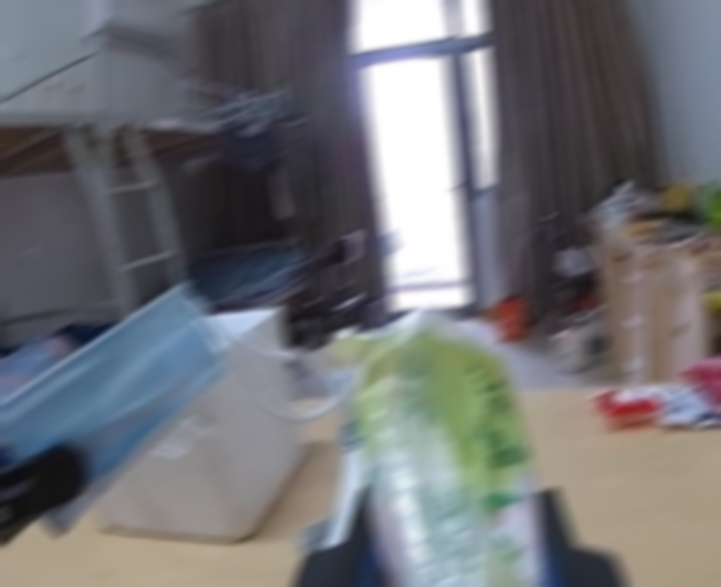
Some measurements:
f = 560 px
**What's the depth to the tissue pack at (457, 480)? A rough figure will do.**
0.1 m

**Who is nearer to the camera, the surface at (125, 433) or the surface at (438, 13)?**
the surface at (125, 433)

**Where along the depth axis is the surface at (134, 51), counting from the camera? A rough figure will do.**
3.5 m

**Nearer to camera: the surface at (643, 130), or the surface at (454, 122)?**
the surface at (643, 130)

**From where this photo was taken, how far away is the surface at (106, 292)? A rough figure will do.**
3.3 m

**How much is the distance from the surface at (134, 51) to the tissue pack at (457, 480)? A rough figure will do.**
4.2 m

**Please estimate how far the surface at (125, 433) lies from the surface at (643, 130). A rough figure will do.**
3.7 m

